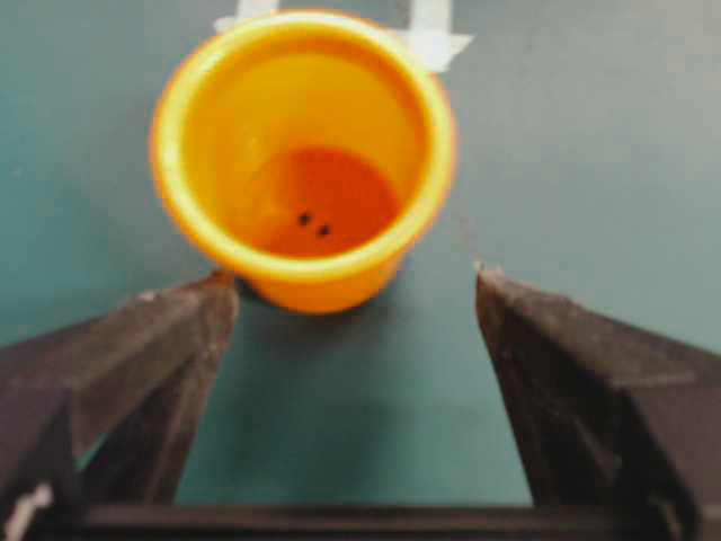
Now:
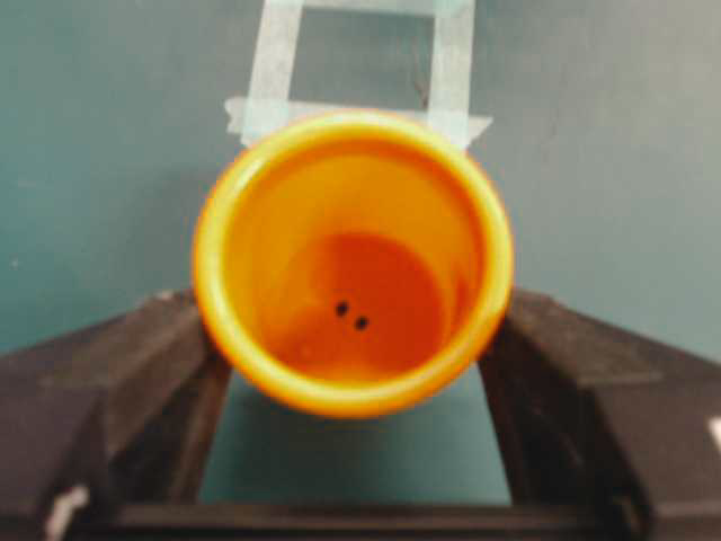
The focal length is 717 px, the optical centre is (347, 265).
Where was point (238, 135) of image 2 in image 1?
hidden
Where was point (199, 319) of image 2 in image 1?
moved
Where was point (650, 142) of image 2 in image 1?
[621, 60]
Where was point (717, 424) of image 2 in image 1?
moved
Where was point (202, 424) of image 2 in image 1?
moved
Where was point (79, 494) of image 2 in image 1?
on the gripper
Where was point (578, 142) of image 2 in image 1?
[552, 59]
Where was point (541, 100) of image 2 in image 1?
[518, 20]
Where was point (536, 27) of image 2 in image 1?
out of view
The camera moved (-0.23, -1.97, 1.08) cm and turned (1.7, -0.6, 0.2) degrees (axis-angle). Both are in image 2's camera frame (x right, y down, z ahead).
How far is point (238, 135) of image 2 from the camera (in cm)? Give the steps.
In image 1: hidden, so can't triangulate
Depth by eye ≈ 20.0 cm
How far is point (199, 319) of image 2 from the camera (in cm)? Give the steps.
In image 1: it moved, so can't triangulate
Depth by eye ≈ 13.1 cm
